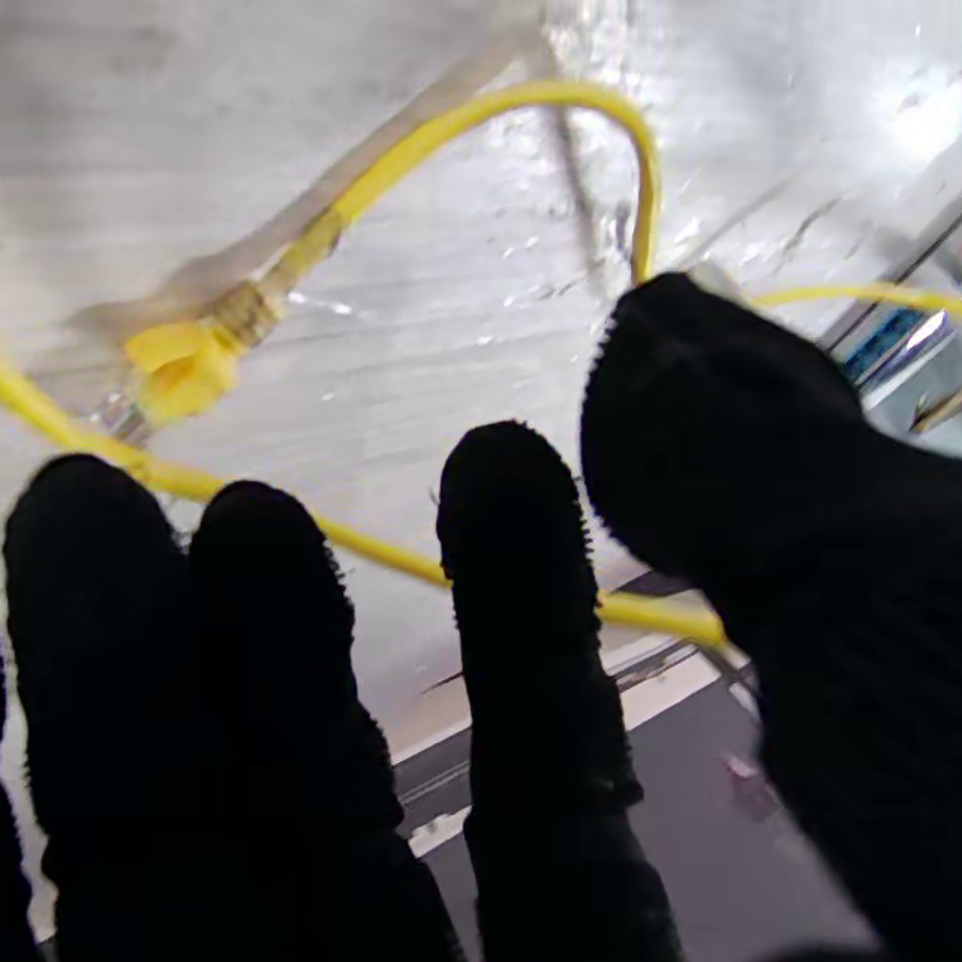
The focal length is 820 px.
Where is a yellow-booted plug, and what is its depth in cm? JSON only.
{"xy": [182, 354], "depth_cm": 14.9}
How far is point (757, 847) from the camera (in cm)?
66.8
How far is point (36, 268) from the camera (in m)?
0.121
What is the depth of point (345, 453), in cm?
22.7
